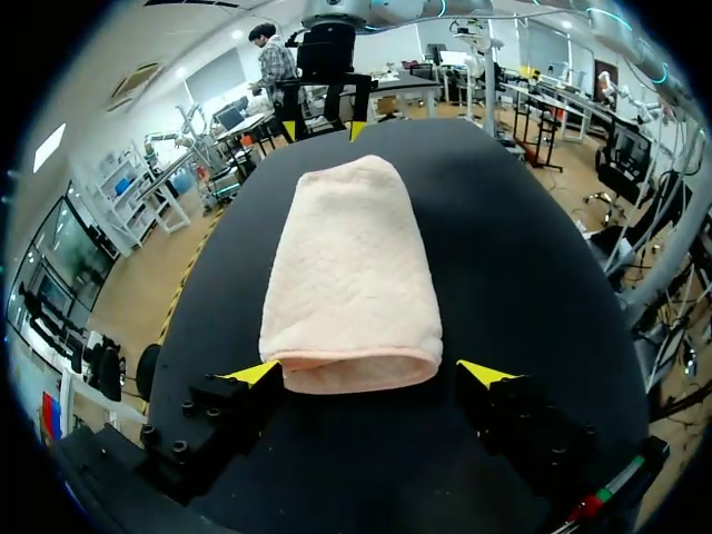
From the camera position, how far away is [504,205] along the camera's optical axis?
0.304 m

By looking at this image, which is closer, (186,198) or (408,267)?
(408,267)

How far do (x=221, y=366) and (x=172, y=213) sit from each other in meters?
3.610

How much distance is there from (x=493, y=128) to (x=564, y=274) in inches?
91.02

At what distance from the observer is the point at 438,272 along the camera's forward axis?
256 mm

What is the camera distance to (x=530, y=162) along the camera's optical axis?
1.636 m

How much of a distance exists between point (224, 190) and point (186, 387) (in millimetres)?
2387

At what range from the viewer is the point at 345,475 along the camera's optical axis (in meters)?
0.147

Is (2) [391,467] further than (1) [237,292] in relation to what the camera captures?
No

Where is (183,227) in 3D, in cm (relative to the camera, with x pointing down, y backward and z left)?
(-56.9, -213.8, 216.0)

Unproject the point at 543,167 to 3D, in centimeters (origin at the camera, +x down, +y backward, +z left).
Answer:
(-102.9, -159.1, -169.4)

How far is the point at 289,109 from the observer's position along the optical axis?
0.262m

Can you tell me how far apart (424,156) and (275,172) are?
0.363 metres

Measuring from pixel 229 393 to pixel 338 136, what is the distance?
2.327 feet

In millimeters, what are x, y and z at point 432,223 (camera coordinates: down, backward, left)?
(-71, -306, -91)

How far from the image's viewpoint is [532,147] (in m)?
1.680

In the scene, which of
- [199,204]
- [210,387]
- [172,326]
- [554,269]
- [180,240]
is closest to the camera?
[210,387]

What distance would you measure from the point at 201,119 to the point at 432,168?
10.170 ft

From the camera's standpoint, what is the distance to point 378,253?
0.243m

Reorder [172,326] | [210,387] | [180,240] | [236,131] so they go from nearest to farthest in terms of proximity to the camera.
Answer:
[210,387], [172,326], [236,131], [180,240]

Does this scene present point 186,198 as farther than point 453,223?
Yes

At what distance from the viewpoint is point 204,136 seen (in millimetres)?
1797

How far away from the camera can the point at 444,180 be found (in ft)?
1.195
